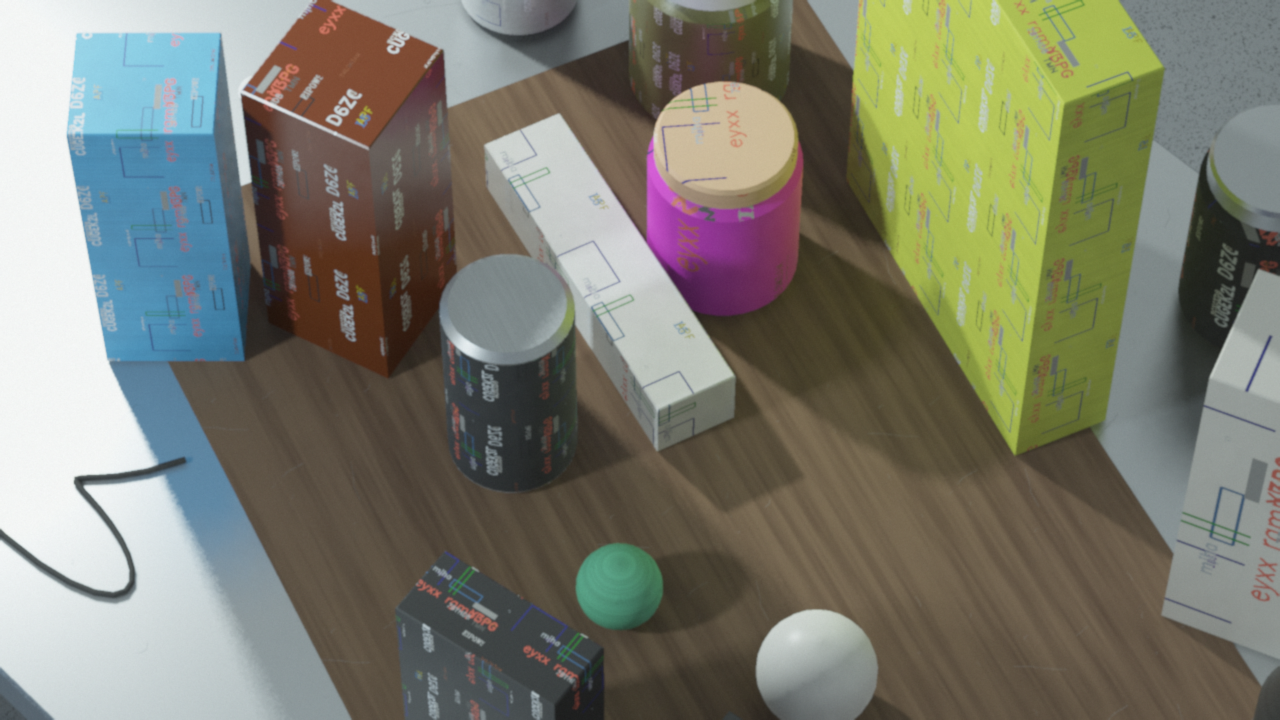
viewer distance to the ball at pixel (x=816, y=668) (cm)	196
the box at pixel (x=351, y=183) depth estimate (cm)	200
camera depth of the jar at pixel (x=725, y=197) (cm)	206
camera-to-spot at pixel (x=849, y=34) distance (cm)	226
